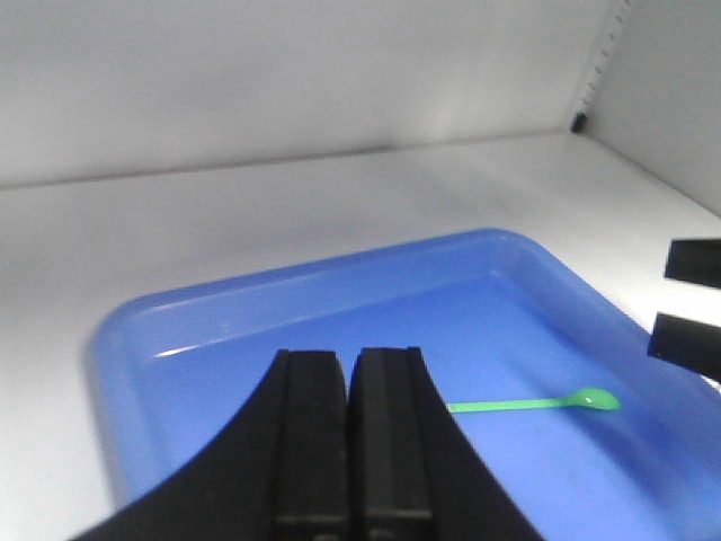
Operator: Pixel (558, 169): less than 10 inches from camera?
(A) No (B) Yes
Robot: (A)
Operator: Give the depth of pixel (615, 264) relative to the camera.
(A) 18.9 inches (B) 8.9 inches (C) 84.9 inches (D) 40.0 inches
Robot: (A)
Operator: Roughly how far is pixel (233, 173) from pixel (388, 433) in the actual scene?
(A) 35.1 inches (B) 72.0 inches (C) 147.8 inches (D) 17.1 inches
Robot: (D)
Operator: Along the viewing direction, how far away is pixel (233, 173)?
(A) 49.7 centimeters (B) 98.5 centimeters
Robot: (A)
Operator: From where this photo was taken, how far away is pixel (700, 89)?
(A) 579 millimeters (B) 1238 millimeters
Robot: (A)
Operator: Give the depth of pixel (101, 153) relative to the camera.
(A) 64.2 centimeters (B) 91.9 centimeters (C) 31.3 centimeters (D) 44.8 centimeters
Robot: (D)
